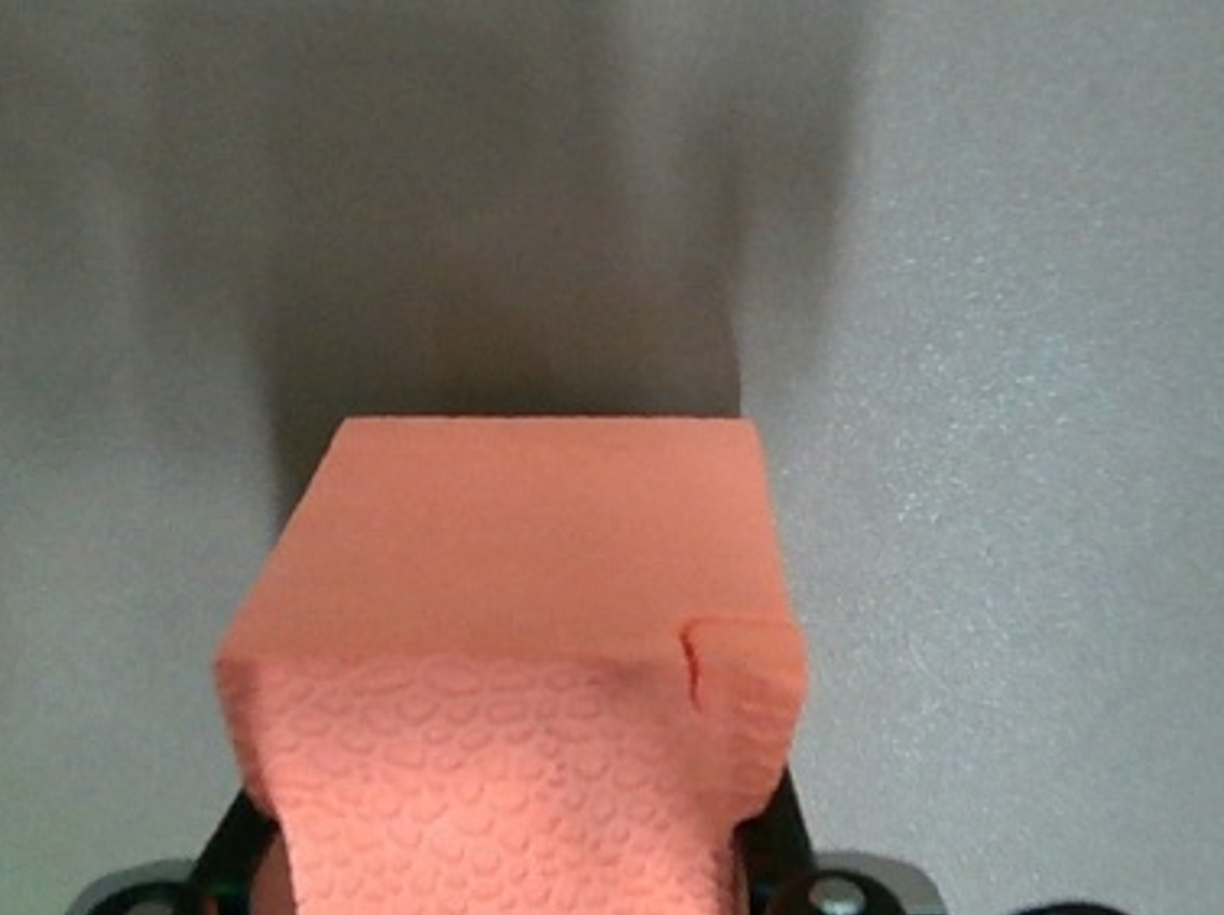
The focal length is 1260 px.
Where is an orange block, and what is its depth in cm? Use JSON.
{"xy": [511, 657], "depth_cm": 11.9}
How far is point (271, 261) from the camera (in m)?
0.186
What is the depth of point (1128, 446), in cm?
18.7
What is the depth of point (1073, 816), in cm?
20.7
